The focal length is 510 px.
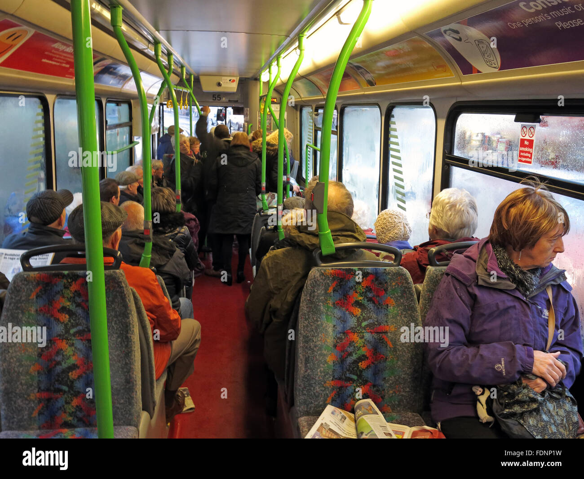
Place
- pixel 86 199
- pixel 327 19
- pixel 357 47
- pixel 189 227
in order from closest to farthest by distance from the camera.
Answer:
pixel 86 199 < pixel 327 19 < pixel 357 47 < pixel 189 227

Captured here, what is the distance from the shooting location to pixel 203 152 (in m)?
7.51

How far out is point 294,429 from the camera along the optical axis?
2.19 meters

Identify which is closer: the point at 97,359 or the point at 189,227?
the point at 97,359

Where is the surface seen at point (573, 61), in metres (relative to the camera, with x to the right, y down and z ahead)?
(1.22, -0.77, 2.21)

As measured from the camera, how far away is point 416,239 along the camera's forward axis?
5.07m

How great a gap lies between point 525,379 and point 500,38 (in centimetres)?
165

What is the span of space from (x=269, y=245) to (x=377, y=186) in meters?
2.32

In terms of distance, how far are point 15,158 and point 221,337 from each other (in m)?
2.29

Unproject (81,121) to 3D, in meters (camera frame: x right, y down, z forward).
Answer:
(-0.54, -0.30, 1.30)

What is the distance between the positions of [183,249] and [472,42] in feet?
7.88

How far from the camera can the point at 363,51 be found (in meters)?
4.00

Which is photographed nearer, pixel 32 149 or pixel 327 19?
pixel 327 19

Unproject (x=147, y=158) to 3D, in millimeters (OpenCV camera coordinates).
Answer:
(-752, -422, 2656)

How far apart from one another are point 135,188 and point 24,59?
5.76ft

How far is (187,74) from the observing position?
8.70 m

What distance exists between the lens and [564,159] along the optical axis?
2.62 m

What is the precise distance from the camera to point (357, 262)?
2.13 metres

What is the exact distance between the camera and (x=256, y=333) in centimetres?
459

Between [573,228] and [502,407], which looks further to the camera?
[573,228]

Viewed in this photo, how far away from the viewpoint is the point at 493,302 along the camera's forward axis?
73.3 inches

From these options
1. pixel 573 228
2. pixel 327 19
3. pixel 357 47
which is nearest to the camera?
pixel 573 228

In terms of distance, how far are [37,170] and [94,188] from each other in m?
3.63
